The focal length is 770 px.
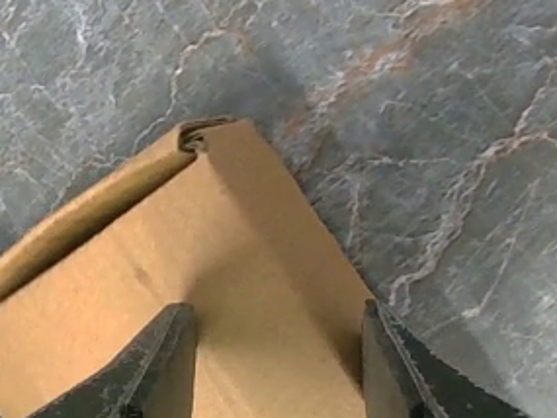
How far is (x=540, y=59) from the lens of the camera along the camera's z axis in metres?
0.147

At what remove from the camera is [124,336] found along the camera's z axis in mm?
158

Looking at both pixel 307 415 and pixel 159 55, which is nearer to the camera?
pixel 307 415

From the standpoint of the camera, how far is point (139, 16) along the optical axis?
6.69 inches

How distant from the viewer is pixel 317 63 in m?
0.160

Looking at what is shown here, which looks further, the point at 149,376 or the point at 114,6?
the point at 114,6

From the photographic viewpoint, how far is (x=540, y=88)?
14.8cm

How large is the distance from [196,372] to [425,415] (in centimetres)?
7.3

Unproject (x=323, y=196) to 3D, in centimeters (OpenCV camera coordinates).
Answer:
(1.0, -0.3, 16.8)

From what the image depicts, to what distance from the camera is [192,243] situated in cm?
14.8

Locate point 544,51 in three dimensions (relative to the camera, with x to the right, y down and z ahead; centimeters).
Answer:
(5.1, -3.0, 14.6)

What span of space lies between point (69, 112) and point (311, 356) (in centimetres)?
8.4

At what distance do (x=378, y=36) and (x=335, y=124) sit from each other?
20 millimetres

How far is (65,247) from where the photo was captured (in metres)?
0.163

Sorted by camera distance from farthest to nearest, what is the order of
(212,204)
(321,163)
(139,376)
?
(321,163) > (212,204) > (139,376)

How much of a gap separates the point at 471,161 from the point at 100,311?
3.25 inches

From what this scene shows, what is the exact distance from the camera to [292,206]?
15.8 centimetres

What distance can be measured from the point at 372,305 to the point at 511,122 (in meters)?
0.046

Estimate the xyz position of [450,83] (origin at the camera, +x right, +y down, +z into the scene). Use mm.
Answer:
(34, -25, 153)

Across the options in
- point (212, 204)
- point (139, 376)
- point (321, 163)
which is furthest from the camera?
point (321, 163)

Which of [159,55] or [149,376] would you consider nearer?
[149,376]

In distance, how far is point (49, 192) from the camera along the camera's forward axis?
18.9 centimetres

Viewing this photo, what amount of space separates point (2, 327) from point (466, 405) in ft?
0.370
